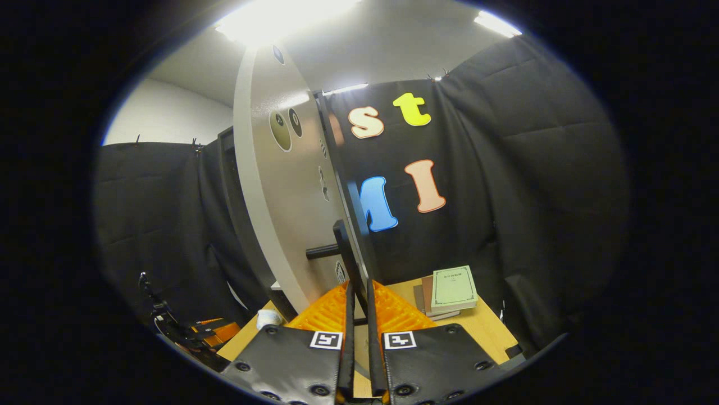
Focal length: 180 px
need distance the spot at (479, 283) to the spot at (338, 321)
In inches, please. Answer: 20.5 inches
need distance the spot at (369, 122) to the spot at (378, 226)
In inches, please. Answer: 12.4 inches
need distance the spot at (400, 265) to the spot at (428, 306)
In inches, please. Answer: 7.5 inches
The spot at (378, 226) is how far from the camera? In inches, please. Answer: 17.7 inches
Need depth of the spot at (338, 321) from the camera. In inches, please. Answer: 2.9 inches
